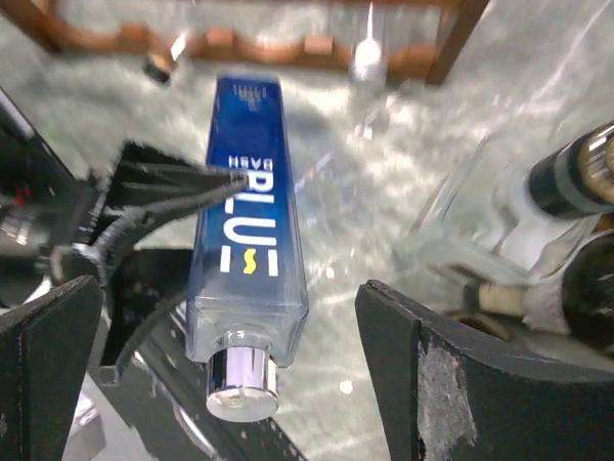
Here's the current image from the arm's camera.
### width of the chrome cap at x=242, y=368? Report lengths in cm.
Around 3.2 cm, I'd say.

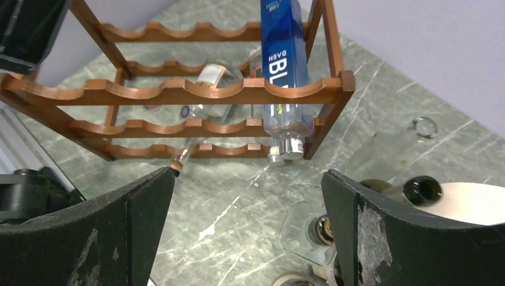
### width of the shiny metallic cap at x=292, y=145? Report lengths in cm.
Around 3.3 cm, I'd say.

